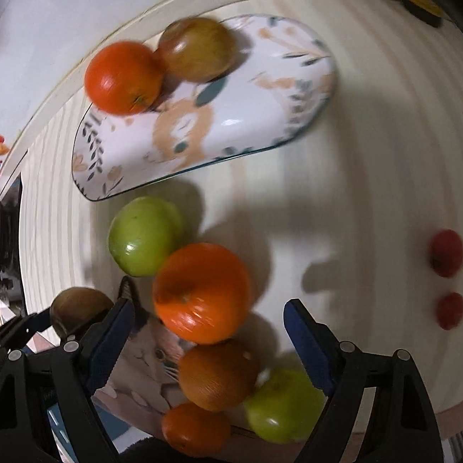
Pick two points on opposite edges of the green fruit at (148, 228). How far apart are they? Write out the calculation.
Physical size ~ 5.6 cm
Endpoints: (117, 263), (172, 203)
Size in pixels = sqrt((172 - 117)**2 + (263 - 203)**2) = 81 px
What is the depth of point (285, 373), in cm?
11.9
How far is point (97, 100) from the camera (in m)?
0.145
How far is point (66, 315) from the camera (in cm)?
15.5
